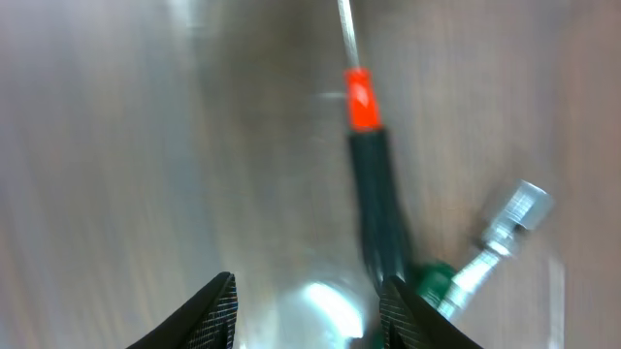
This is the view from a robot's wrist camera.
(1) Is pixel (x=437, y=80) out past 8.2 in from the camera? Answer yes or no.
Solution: no
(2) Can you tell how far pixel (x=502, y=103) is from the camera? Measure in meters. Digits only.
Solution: 0.136
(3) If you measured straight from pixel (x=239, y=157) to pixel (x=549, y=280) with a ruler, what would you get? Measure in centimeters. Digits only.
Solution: 16.0
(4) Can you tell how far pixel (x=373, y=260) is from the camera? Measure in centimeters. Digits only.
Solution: 14.8
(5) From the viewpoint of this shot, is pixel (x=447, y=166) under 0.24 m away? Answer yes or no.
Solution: yes
